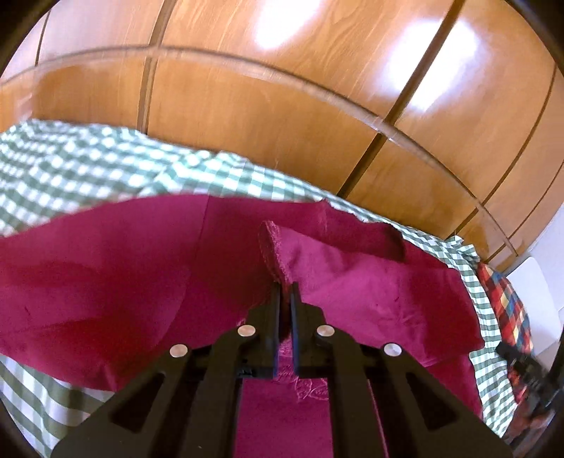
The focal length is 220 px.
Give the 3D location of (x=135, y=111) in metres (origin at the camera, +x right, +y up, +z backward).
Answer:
(-0.246, 0.207, -0.260)

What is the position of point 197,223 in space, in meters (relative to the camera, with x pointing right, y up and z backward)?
(-0.072, 0.009, -0.174)

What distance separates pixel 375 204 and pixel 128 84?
0.52m

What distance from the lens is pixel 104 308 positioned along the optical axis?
0.10 m

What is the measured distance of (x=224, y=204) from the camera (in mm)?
201

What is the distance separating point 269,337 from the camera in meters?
0.08

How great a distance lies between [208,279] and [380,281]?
0.536ft

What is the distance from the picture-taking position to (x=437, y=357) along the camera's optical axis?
0.549 ft

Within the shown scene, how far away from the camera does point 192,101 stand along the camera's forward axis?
27.1cm

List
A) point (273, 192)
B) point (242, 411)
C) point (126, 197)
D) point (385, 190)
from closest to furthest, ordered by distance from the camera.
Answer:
point (242, 411), point (126, 197), point (273, 192), point (385, 190)

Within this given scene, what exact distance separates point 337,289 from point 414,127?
0.33 meters

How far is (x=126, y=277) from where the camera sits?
115 millimetres

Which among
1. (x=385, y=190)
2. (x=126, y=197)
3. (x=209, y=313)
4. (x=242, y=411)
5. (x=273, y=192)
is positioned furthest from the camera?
(x=385, y=190)

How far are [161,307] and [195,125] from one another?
0.29 metres

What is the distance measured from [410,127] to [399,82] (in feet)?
0.29

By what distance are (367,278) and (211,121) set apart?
311 mm

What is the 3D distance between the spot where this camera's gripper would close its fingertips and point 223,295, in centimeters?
4.6

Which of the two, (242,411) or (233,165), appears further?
(233,165)

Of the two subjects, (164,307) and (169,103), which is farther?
(169,103)

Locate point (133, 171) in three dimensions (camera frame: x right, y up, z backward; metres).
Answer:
(-0.165, 0.069, -0.193)

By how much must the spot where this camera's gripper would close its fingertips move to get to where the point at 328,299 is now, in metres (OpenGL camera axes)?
(0.038, -0.019, -0.041)

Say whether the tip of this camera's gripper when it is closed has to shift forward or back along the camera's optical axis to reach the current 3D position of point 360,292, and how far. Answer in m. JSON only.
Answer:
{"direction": "forward", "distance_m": 0.056}

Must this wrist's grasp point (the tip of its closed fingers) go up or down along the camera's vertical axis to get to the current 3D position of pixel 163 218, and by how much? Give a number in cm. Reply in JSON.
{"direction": "up", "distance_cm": 4.7}

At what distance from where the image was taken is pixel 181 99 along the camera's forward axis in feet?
0.87

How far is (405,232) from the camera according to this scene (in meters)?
0.36

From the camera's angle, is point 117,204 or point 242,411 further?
point 117,204

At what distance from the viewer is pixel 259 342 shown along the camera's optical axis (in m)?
0.08
